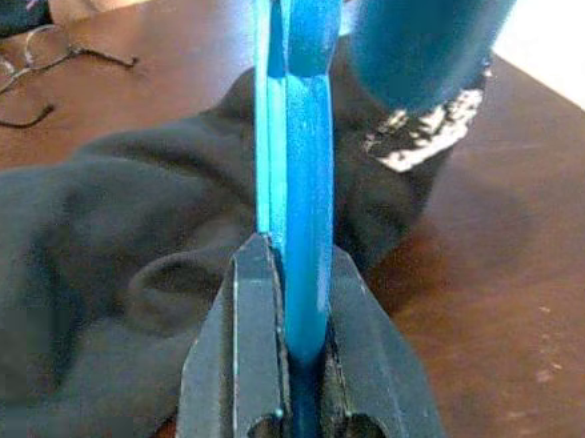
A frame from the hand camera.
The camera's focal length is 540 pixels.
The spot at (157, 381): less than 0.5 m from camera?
Yes
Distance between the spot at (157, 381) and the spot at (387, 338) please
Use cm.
13.7 cm
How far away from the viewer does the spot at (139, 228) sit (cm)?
23.5 cm
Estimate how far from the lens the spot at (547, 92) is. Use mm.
408 mm
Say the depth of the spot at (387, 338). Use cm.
7.9 cm
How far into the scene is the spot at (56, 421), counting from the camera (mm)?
181 mm
